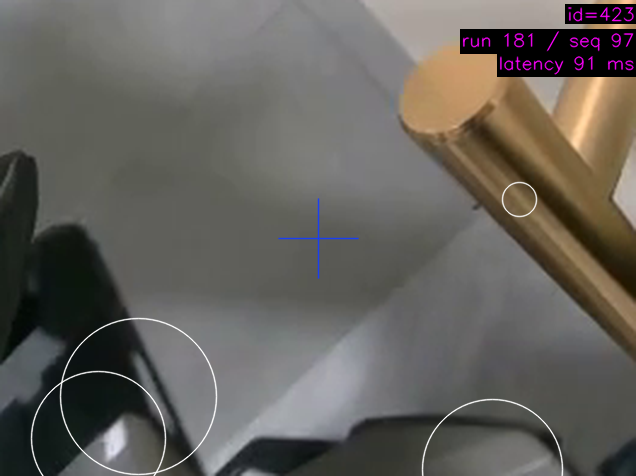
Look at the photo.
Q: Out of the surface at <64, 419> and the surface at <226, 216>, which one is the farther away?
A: surface at <226, 216>
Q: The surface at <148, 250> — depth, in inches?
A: 30.4
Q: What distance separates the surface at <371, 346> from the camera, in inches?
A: 35.8
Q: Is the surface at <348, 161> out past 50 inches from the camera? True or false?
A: false
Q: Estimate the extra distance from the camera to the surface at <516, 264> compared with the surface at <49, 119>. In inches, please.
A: 7.9
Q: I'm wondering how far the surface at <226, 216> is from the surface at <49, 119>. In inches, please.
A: 7.8
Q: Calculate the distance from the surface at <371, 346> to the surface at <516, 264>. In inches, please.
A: 7.4
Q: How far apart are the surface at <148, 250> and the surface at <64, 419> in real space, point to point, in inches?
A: 14.0
